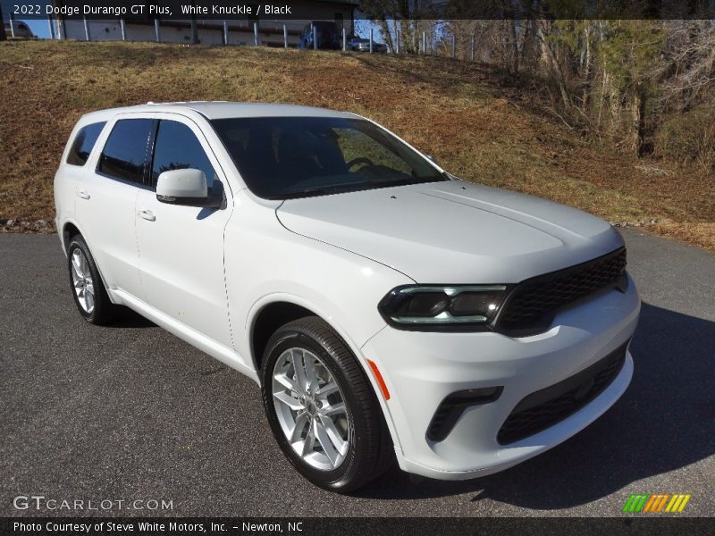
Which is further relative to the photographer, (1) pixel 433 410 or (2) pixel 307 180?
(2) pixel 307 180

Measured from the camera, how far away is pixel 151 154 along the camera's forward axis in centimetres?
382

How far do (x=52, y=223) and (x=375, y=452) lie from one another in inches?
341

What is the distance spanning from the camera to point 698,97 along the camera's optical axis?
13281mm

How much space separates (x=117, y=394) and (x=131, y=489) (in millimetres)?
1061

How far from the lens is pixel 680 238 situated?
7.86 metres

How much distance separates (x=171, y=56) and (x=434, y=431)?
21.2 meters

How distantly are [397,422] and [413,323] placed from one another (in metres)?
0.42

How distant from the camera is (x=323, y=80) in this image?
18.1 m

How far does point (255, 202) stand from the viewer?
2.95 m

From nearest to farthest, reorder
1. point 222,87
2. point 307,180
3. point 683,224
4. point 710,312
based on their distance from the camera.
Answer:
1. point 307,180
2. point 710,312
3. point 683,224
4. point 222,87

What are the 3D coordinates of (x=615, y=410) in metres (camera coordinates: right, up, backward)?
(1.53, -0.85, -3.34)

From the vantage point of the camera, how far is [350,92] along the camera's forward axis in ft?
56.9

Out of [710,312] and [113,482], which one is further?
[710,312]

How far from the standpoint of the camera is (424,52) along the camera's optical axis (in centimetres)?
2777

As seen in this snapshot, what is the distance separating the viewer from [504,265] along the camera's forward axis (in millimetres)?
2283

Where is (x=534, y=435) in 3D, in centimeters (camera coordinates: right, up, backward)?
(76, -72, -243)

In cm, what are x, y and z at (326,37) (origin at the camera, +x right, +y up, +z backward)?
(-165, 1235, -3019)

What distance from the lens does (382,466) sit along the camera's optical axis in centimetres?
250

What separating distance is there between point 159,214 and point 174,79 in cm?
1614

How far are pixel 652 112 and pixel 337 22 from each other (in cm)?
2688

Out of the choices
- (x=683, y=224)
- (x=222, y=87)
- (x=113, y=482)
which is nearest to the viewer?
(x=113, y=482)

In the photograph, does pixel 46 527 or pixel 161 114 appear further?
pixel 161 114
